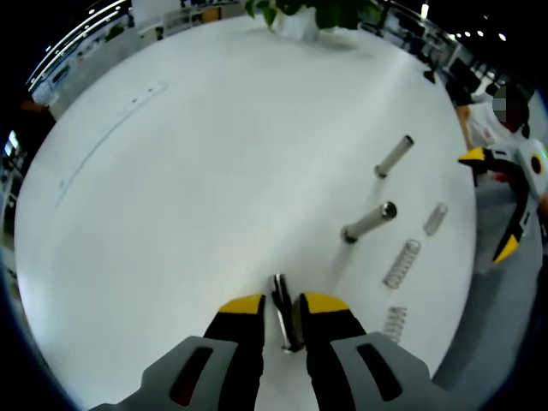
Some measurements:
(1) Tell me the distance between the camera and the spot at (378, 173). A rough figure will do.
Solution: About 0.17 m.
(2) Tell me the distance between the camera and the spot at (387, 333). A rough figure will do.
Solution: About 0.11 m.
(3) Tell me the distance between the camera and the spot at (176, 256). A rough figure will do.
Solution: About 0.12 m.
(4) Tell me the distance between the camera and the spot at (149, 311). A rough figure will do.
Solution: About 0.10 m.
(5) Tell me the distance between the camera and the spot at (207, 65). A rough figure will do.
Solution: About 0.24 m.
